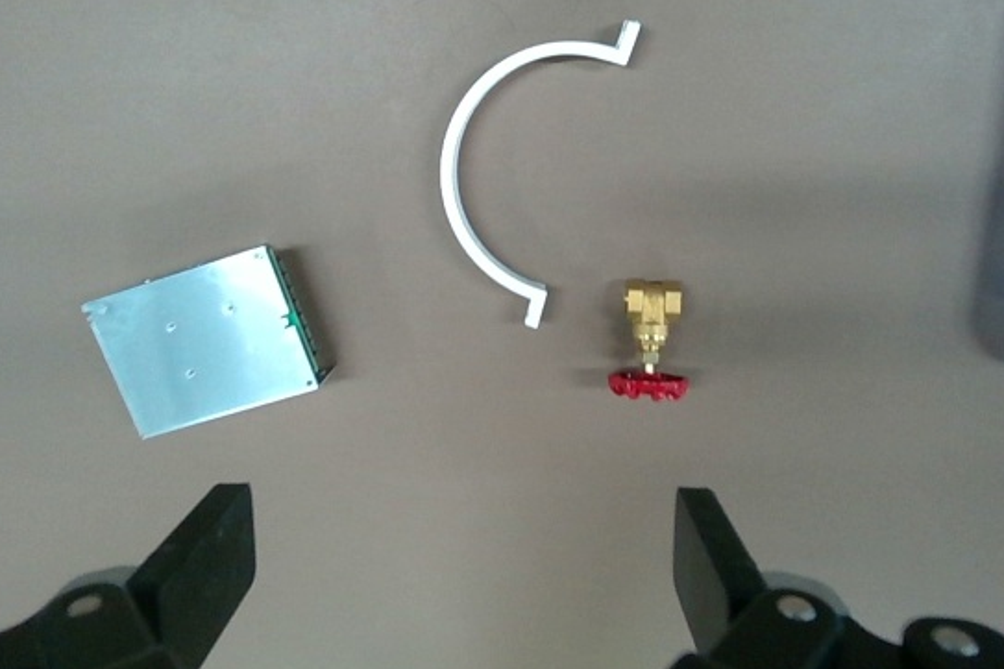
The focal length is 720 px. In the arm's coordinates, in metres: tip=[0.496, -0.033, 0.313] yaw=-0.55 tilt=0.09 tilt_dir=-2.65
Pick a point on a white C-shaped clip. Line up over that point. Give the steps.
White C-shaped clip: at (533, 292)
Going straight down, the gripper lands at: (514, 276)
Gap right in the image ≈ 0.012 m
Gap up in the image ≈ -0.010 m
Image right, in the arm's axes = (cos(yaw), sin(yaw)) = (cos(-0.55), sin(-0.55)) = (0.853, -0.523)
Image up, in the arm's axes = (-sin(yaw), cos(yaw)) = (0.523, 0.853)
Move = gap right × image right + gap up × image up = 0.012 × (0.853, -0.523) + (-0.010) × (0.523, 0.853) = (0.005, -0.015) m
Target = tip + move = (0.496, -0.033) + (0.005, -0.015) = (0.501, -0.048) m
Distance to move = √(0.005² + (-0.015)²) = 0.016 m
Already lined up (within 0.02 m)? 0.016 < 0.02, so yes
